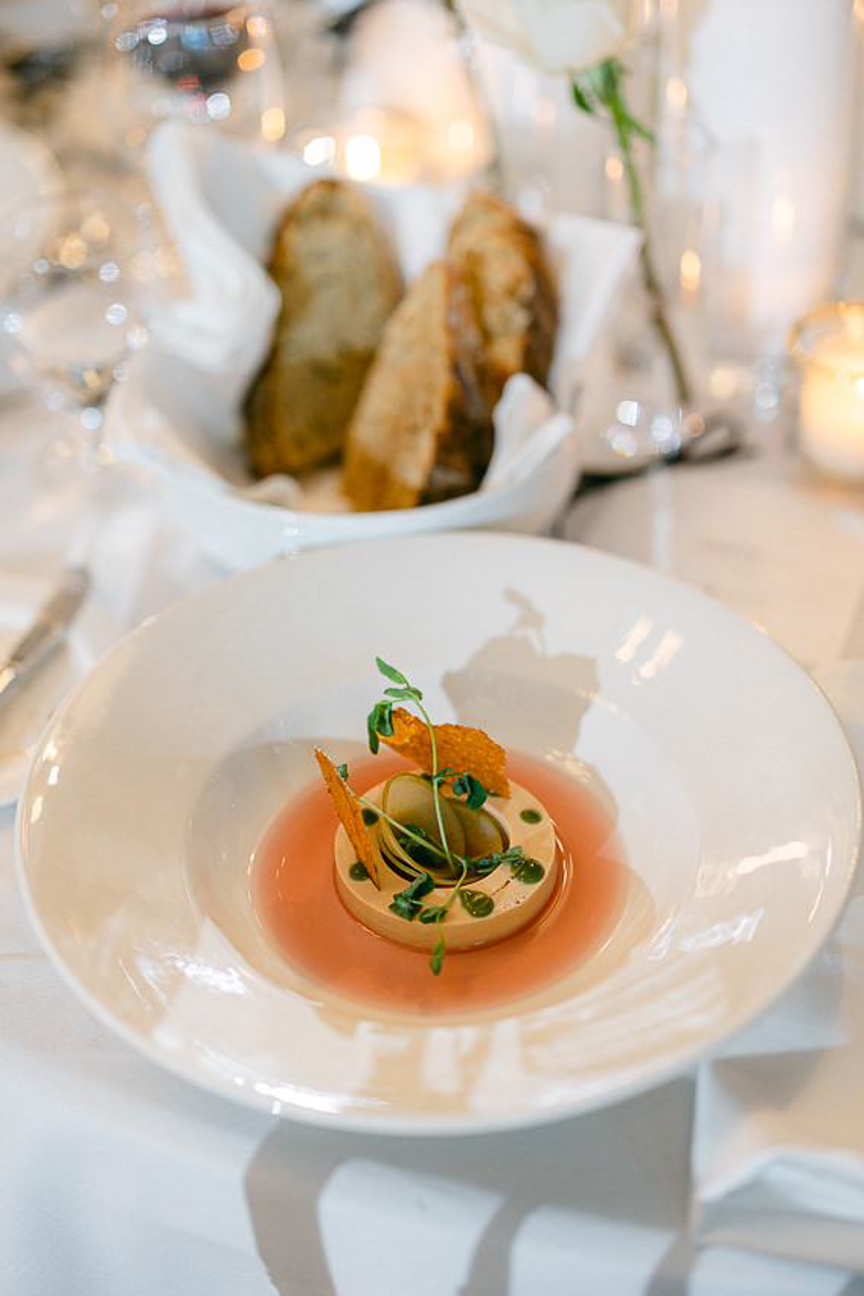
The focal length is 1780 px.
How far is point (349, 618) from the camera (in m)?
0.643
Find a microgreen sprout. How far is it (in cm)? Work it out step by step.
Position in the image: (421, 837)
Endpoints: (378, 657), (439, 972)
Size in pixels = √((439 − 378)² + (972 − 657)²) = 321 px
Physical size ≈ 10.1 cm
Depth = focal length × physical size / size in pixels = 1780 × 10.1 / 321 = 56.0 cm
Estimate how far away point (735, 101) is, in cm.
80.4
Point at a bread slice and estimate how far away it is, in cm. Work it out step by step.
Position in the image: (320, 327)
Endpoints: (287, 470), (351, 186)
Size in pixels = √((351 − 287)² + (470 − 186)²) = 291 px
Physical size ≈ 13.0 cm
Depth = focal length × physical size / size in pixels = 1780 × 13.0 / 291 = 79.5 cm
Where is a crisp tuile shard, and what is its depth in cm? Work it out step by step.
Position in the image: (348, 814)
Endpoints: (319, 747), (380, 886)
Size in pixels = √((380 − 319)² + (886 − 747)²) = 152 px
Physical size ≈ 4.7 cm
Depth = focal length × physical size / size in pixels = 1780 × 4.7 / 152 = 55.0 cm
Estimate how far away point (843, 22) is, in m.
0.774
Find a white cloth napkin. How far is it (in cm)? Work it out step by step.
Position in the image: (244, 301)
Endpoints: (162, 319), (619, 278)
Size in pixels = √((619 − 162)² + (319 − 278)²) = 459 px
Physical size ≈ 20.0 cm
Depth = focal length × physical size / size in pixels = 1780 × 20.0 / 459 = 77.6 cm
